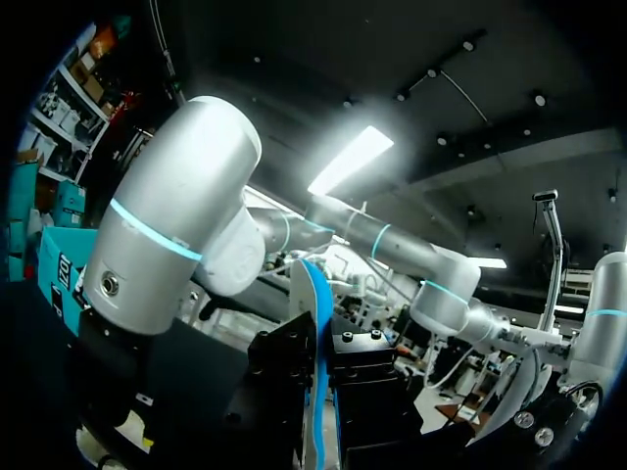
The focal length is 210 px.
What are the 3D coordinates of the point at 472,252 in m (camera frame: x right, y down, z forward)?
(3.190, 0.233, 3.463)

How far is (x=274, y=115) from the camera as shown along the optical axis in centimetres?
259.9

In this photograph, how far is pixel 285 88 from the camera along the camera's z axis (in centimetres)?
207.4

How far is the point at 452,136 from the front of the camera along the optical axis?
1.669m

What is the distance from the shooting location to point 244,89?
7.398ft

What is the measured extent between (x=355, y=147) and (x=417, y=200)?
58.06 inches

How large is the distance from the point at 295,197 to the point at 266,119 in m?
1.944

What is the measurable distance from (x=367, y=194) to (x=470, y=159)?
80.00 inches

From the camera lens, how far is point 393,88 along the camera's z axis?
152.1 cm

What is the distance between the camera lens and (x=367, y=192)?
3442 millimetres

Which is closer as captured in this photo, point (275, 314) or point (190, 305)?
point (190, 305)

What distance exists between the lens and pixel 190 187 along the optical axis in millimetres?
114

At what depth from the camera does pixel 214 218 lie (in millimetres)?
139

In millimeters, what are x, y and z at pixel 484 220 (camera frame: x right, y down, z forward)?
(2655, -326, 2554)

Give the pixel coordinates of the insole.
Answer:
(317, 323)

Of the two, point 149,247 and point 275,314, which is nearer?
point 149,247

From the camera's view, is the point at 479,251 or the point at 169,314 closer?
the point at 169,314

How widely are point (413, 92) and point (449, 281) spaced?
1.941 meters
